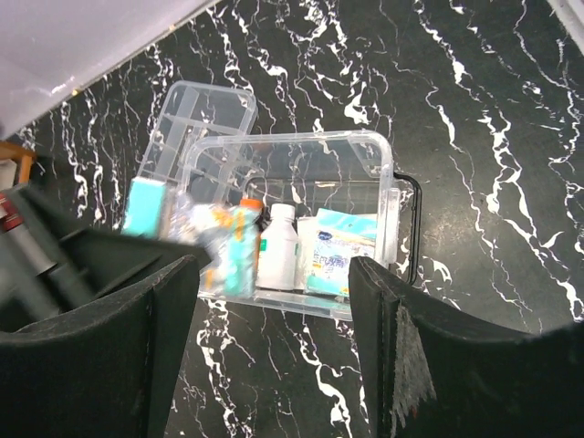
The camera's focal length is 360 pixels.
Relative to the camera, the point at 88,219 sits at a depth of 59.3 cm.
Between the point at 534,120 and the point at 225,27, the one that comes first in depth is the point at 534,120.
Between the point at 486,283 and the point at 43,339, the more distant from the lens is the point at 486,283.
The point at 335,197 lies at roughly 44.3 cm from the camera.
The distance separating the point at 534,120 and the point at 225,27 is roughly 45.0 cm.
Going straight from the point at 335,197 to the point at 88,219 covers 42.0 cm.
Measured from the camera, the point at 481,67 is 40.7 cm away.
